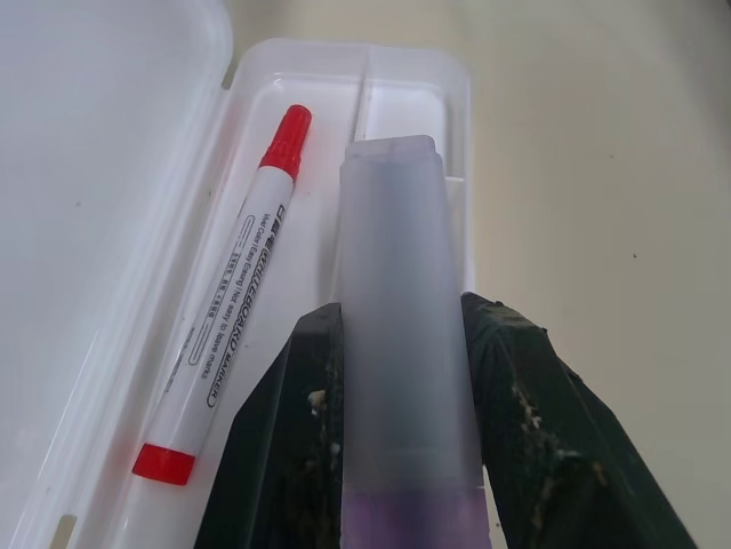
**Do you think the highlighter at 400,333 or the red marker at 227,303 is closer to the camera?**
The highlighter.

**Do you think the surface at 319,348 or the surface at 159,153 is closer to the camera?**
The surface at 319,348.

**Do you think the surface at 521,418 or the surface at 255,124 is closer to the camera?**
The surface at 521,418.

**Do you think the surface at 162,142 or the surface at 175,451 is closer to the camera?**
The surface at 175,451.

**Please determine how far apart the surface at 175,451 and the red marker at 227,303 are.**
4.0 cm.

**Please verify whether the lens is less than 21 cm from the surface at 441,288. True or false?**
True.

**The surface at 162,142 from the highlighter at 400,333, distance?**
11.0 cm.

